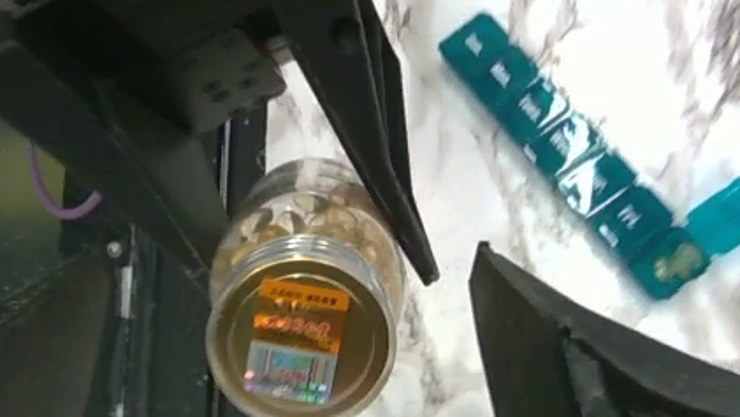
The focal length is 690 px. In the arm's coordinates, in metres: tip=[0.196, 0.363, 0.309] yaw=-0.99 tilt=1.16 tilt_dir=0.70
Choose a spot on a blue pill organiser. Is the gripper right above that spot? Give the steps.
Blue pill organiser: at (665, 254)
Going straight down, the gripper lands at: (287, 270)
Gap right in the picture ≈ 0.131 m
Gap up in the picture ≈ 0.039 m
Picture right, in the arm's axes = (cos(yaw), sin(yaw)) = (cos(-0.99), sin(-0.99)) = (0.549, -0.836)
Picture up, in the arm's axes = (-sin(yaw), cos(yaw)) = (0.836, 0.549)
Move = gap right · picture right + gap up · picture up = 0.131 · (0.549, -0.836) + 0.039 · (0.836, 0.549) = (0.105, -0.088) m
Goal = tip + move = (0.196, 0.363) + (0.105, -0.088) = (0.301, 0.275) m
Length of the move = √(0.105² + (-0.088)²) = 0.137 m
Lined up (within 0.02 m)? 0.137 ≥ 0.02, so no
